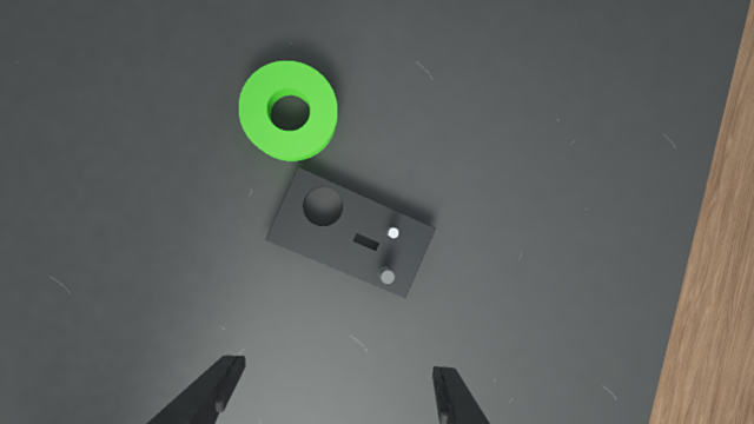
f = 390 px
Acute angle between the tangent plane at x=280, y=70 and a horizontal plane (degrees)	0
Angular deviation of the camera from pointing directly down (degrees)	7
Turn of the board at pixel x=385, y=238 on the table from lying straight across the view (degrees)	24
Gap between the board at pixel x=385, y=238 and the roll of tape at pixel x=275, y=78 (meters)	0.006
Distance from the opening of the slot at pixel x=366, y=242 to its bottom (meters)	0.007
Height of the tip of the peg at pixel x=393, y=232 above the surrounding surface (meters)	0.012
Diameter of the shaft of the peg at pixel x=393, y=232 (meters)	0.007
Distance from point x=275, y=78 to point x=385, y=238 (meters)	0.146
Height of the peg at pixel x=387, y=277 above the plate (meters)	0.017
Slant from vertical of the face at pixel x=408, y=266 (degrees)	90
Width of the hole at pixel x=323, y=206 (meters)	0.031
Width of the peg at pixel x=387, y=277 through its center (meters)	0.010
